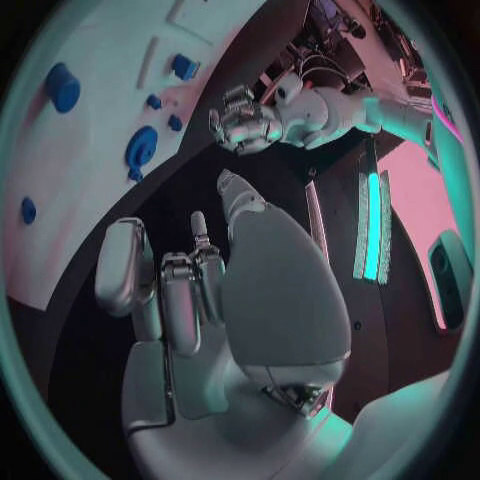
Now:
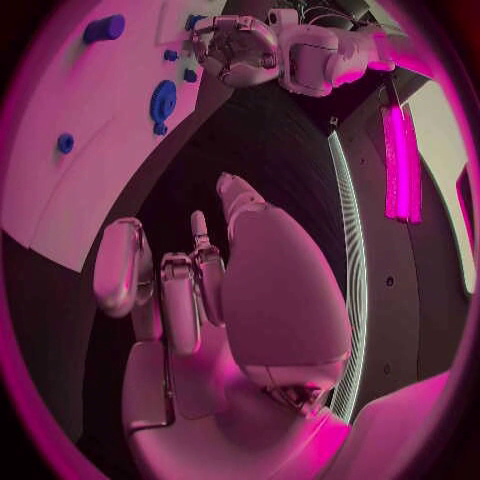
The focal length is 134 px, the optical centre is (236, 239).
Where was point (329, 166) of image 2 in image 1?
[304, 214]
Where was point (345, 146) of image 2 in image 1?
[321, 197]
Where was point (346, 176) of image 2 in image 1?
[319, 224]
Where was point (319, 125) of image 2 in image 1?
[298, 174]
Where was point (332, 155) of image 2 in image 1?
[308, 203]
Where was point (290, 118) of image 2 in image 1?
[272, 164]
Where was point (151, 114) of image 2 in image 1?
[127, 161]
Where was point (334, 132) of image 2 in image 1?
[312, 182]
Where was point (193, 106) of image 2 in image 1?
[175, 152]
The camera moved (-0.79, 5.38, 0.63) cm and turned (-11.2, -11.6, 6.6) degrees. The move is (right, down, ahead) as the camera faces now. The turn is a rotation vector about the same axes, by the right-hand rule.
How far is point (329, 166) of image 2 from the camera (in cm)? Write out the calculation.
In image 1: (304, 214)
Lens distortion: too large to triangulate
Depth by eye ≈ 154.9 cm
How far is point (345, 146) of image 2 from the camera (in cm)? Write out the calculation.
In image 1: (321, 197)
Lens distortion: too large to triangulate
Depth by eye ≈ 155.3 cm
